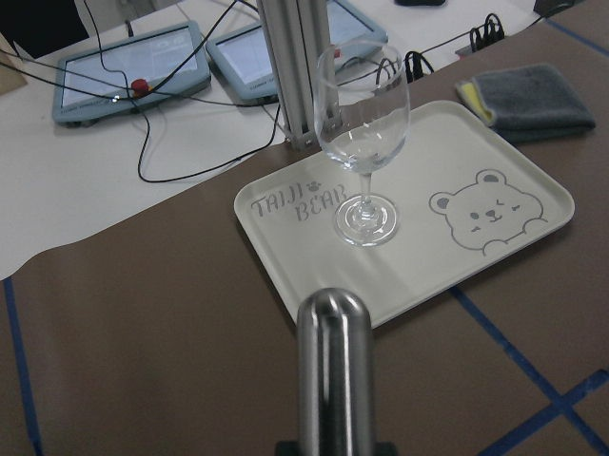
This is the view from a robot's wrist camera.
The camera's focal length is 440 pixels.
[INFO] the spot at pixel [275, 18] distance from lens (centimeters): 43.5
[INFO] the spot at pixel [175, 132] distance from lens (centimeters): 72.8
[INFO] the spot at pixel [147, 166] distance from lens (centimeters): 68.4
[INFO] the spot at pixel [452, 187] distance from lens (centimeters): 46.0
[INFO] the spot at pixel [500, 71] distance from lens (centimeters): 54.0
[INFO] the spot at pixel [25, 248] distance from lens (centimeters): 62.2
